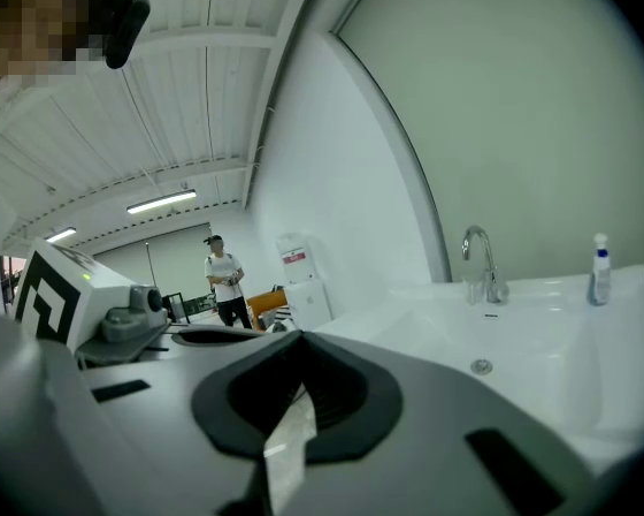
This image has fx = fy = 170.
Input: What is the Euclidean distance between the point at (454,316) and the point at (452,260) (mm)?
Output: around 309 mm
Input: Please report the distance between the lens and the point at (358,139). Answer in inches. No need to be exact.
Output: around 31 in
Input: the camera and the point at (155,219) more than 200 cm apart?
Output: yes
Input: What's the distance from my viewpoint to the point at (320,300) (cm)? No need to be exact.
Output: around 146 cm
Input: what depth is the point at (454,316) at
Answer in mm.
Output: around 502 mm
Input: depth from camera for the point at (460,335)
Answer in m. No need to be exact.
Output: around 0.47 m
